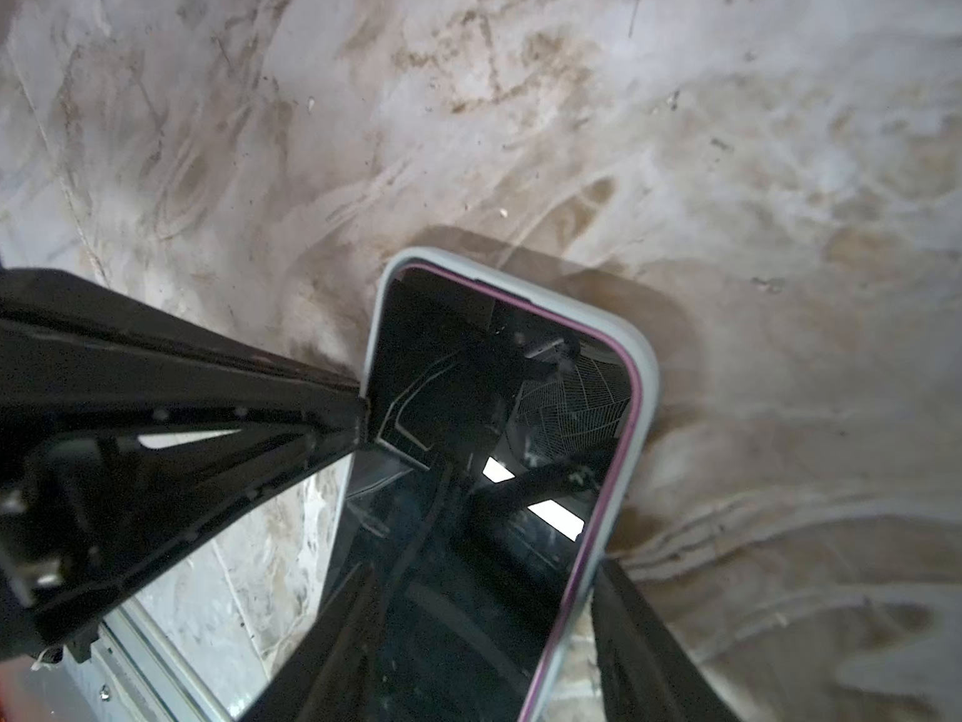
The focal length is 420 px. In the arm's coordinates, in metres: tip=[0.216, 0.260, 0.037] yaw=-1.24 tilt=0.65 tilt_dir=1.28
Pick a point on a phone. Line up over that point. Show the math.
Phone: pixel (509, 381)
Where the gripper would land: (499, 565)
Gap right in the picture ≈ 0.002 m
Gap up in the picture ≈ 0.042 m
Picture right, in the arm's axes = (cos(yaw), sin(yaw)) = (cos(-1.24), sin(-1.24)) = (0.325, -0.946)
Picture up, in the arm's axes = (-sin(yaw), cos(yaw)) = (0.946, 0.325)
Move = gap right × picture right + gap up × picture up = 0.002 × (0.325, -0.946) + 0.042 × (0.946, 0.325) = (0.040, 0.012) m
New position = tip + move = (0.216, 0.260) + (0.040, 0.012) = (0.256, 0.272) m
Distance to move = √(0.040² + 0.012²) = 0.042 m
Lined up before the move (within 0.02 m)? 0.042 ≥ 0.02, so no
